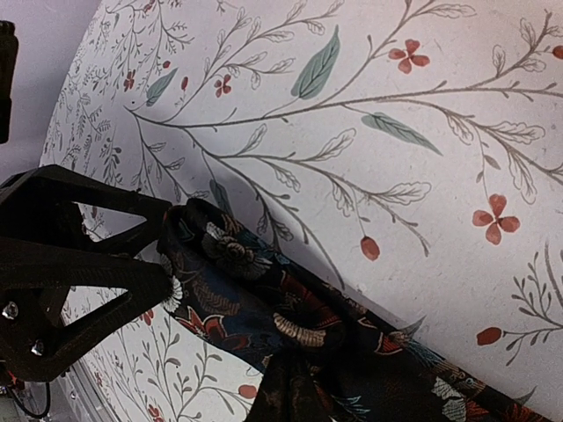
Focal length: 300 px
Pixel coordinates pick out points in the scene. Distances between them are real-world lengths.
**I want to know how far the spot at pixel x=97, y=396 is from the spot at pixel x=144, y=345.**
Estimated: 137 mm.

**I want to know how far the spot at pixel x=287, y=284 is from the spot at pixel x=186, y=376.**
Estimated: 93 mm.

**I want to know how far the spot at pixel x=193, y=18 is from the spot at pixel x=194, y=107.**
Estimated: 70 mm.

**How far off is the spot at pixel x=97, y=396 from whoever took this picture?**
The depth is 207 mm.

